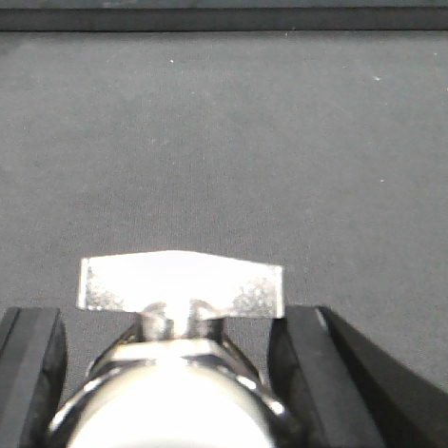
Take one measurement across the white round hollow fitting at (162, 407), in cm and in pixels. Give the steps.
Real size: about 3.1 cm
Edges: (86, 407), (259, 407)
Size in the image = 259 - 86 = 173 px
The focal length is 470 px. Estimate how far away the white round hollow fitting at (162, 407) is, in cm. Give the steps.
Depth = focal length * real size / size in the image = 470 * 3.1 / 173 = 8.4 cm
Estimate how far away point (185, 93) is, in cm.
67.7
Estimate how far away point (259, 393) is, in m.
0.09
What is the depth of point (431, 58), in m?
0.74
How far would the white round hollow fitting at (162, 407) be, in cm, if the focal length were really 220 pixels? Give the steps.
Depth = focal length * real size / size in the image = 220 * 3.1 / 173 = 3.9 cm
